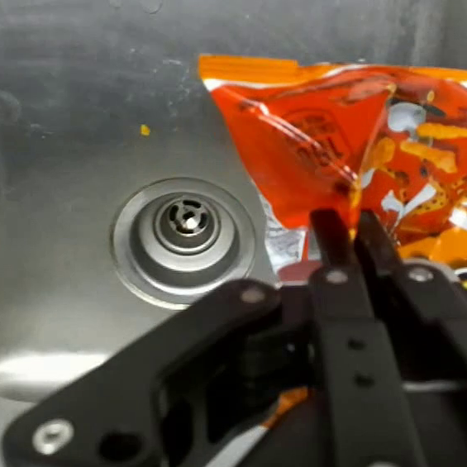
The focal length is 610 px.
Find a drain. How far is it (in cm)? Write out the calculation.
Pixel: (183, 231)
Endpoints: (119, 270), (242, 206)
Size in pixels = sqrt((242 - 119)^2 + (270 - 206)^2) = 139 px
True size: about 11.3 cm
Depth = focal length * true size / size in pixels = 610 * 11.3 / 139 = 49.6 cm
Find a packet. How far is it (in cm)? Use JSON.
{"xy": [381, 139], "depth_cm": 16.9}
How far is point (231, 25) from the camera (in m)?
0.404
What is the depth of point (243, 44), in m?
0.410
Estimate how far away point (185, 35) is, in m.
0.406
